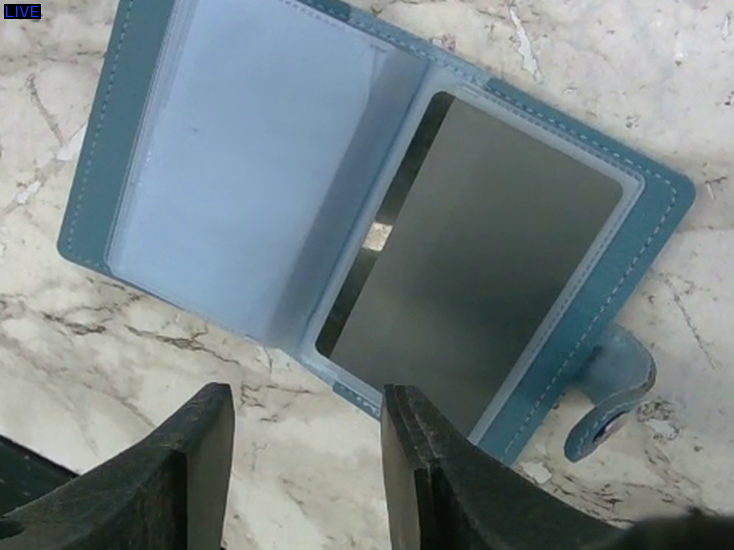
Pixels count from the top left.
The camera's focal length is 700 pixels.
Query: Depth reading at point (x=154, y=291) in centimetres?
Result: 21.3
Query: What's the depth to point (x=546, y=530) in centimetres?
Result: 7.1
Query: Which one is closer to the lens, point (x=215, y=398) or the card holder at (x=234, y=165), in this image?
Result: point (x=215, y=398)
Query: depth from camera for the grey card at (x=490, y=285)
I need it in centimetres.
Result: 18.9
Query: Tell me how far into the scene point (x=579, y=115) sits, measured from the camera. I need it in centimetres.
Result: 18.0
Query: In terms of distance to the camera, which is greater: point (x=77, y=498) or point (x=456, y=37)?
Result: point (x=456, y=37)
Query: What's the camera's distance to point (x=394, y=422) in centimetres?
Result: 12.4
